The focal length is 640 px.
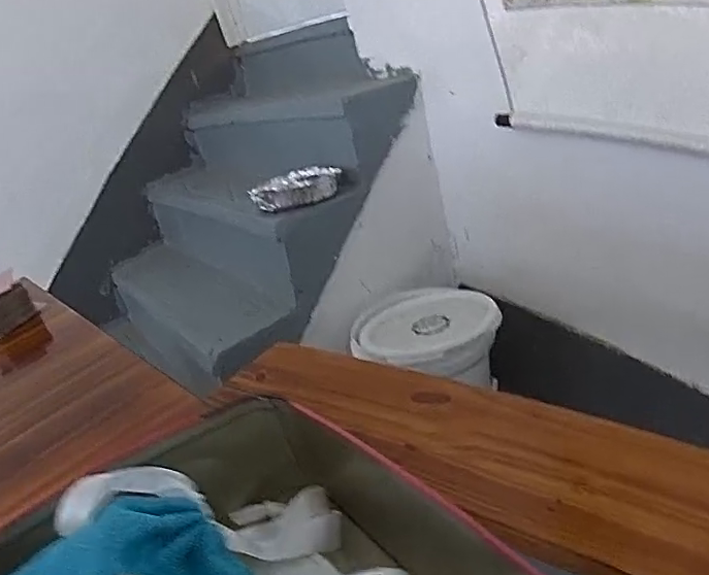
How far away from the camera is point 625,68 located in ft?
2.97

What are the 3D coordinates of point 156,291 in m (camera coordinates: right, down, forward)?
(-0.538, 0.000, 1.688)

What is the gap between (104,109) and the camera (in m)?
1.88

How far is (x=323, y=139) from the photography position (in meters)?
1.41

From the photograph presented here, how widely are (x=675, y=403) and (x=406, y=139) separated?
0.78 m

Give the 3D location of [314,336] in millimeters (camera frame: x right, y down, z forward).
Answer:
(-89, 109, 1405)

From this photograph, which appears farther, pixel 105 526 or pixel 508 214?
pixel 508 214

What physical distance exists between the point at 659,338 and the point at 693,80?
1.581 ft

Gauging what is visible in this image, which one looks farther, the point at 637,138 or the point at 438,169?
the point at 438,169

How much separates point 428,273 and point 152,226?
39.67 inches

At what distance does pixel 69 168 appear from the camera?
1.85m

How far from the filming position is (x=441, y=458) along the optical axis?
753 millimetres

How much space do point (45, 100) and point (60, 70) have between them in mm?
107

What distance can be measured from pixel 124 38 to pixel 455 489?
69.87 inches

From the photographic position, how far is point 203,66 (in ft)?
6.69

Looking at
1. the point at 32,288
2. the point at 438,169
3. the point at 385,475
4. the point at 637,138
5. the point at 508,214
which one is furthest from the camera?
the point at 438,169

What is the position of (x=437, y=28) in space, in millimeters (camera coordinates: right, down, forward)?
(182, -536, 1222)

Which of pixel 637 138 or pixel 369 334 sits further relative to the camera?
pixel 369 334

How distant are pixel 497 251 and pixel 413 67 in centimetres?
44.2

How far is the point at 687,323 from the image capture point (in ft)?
3.33

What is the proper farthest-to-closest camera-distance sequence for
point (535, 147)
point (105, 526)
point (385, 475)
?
1. point (535, 147)
2. point (385, 475)
3. point (105, 526)

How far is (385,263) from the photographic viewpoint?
1447 mm

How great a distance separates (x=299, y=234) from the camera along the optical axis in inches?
51.87
